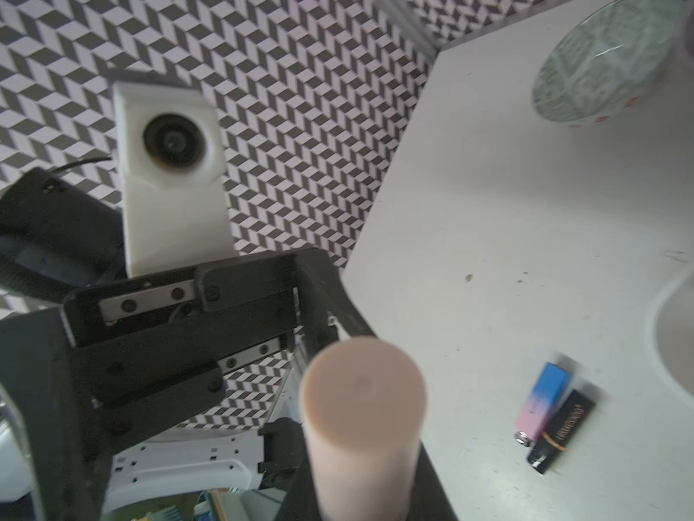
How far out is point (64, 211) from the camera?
169mm

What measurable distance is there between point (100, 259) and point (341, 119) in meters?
0.524

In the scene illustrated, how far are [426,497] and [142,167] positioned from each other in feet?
0.445

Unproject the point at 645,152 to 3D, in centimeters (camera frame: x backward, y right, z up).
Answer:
(-28.1, 28.4, 9.6)

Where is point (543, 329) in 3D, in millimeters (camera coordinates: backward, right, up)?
(-300, 204, -67)

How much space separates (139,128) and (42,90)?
1.624ft

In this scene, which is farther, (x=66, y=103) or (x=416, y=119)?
(x=416, y=119)

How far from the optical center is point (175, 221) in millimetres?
138

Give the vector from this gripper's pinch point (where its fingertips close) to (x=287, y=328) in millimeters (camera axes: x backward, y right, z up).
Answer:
(-83, -40, 15)

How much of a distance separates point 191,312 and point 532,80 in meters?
0.497

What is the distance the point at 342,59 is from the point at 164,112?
56.1 cm

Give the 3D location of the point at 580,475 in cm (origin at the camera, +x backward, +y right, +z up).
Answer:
(-24.2, 19.9, -17.2)

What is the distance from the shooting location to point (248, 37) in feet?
1.633

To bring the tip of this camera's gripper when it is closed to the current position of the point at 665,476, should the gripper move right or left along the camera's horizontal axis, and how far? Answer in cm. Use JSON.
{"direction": "right", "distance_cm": 22.8}

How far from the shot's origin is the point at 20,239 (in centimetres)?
15.8

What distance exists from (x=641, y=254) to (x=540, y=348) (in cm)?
11.6

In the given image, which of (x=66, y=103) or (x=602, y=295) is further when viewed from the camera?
(x=66, y=103)

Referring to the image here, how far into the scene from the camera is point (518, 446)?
0.283 m

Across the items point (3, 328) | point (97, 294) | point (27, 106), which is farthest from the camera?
point (27, 106)

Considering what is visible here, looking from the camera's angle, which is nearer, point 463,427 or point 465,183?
point 463,427

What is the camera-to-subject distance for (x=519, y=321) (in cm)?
32.1

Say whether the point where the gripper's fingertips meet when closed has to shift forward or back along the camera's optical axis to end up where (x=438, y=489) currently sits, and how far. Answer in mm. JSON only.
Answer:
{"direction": "back", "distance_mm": 30}

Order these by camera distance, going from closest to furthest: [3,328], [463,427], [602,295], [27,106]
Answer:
1. [3,328]
2. [602,295]
3. [463,427]
4. [27,106]

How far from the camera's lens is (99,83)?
43.5 centimetres

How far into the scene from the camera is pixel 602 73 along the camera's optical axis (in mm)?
331

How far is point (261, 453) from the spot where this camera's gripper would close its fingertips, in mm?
380

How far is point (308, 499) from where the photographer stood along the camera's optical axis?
0.194 ft
